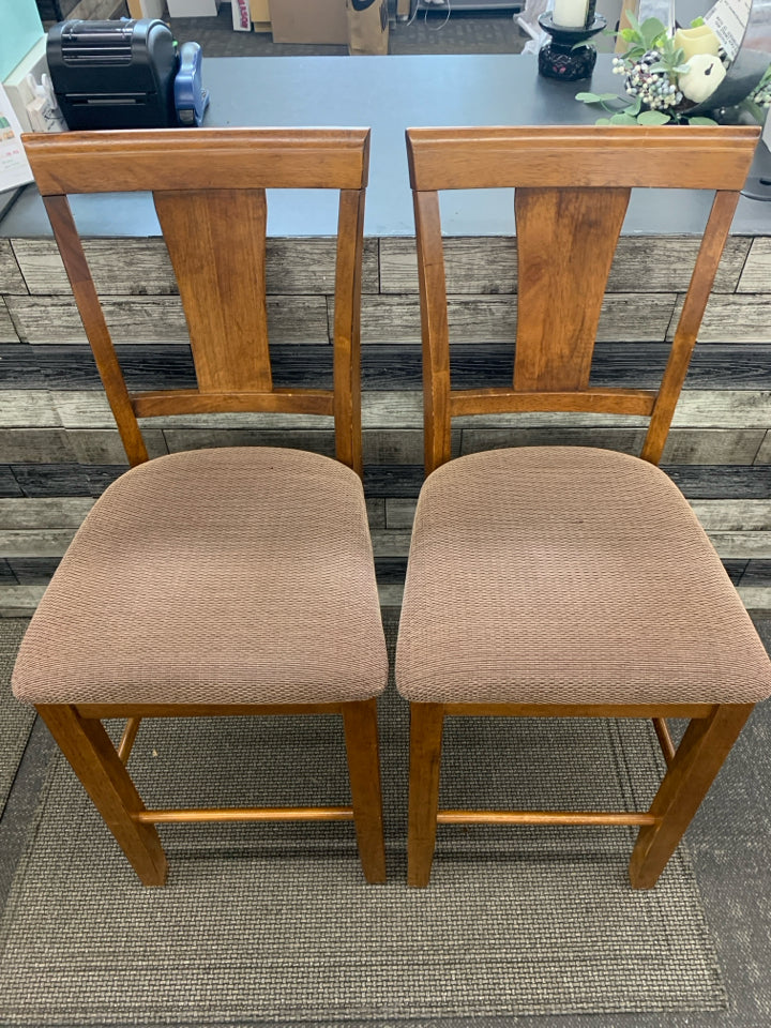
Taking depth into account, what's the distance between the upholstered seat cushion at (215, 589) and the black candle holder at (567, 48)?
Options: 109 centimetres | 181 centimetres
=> 109 centimetres
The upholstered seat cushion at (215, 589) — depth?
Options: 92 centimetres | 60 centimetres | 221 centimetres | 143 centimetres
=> 143 centimetres
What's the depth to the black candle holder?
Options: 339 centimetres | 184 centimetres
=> 184 centimetres
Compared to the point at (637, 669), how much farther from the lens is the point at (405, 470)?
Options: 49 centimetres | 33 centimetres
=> 49 centimetres
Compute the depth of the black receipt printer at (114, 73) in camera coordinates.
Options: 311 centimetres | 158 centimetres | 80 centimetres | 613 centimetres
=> 158 centimetres
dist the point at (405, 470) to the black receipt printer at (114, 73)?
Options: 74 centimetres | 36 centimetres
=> 74 centimetres
